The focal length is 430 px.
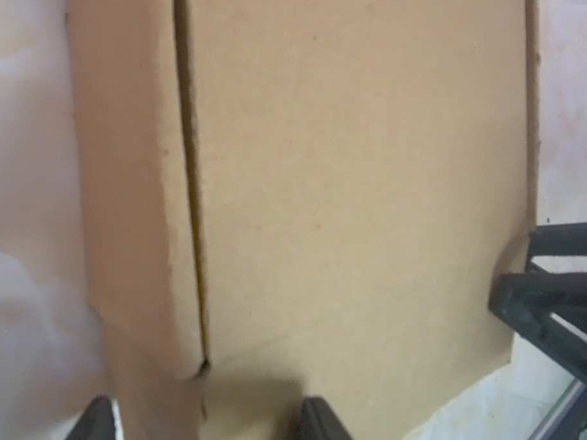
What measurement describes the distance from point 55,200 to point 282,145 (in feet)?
0.200

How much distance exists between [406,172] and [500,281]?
7.0cm

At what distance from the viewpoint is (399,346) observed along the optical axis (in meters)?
0.131

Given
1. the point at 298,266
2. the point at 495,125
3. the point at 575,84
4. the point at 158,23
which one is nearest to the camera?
the point at 158,23

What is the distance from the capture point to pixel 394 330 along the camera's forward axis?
5.03 inches

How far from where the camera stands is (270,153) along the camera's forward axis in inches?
3.41

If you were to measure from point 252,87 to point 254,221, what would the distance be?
0.024 metres

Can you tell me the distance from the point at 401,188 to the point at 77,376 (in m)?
0.098

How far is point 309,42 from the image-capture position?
9.2 centimetres

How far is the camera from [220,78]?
77 millimetres

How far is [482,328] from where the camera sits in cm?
16.9

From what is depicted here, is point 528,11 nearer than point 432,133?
No

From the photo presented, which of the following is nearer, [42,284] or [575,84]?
[42,284]

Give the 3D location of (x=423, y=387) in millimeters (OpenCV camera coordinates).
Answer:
(36, 46, 145)

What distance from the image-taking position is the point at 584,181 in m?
0.397

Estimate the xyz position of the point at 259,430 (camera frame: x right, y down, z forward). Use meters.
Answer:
(-0.008, 0.041, 0.095)

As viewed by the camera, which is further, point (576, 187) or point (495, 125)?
point (576, 187)

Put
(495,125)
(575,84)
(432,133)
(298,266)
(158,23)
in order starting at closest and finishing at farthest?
(158,23), (298,266), (432,133), (495,125), (575,84)

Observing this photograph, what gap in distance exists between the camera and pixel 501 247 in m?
0.172

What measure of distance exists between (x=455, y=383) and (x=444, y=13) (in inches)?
4.30

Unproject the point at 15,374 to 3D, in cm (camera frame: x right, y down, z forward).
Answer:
(-6.9, 3.6, 10.0)

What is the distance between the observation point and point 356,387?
0.118 metres

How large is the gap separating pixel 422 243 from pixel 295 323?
0.052 m
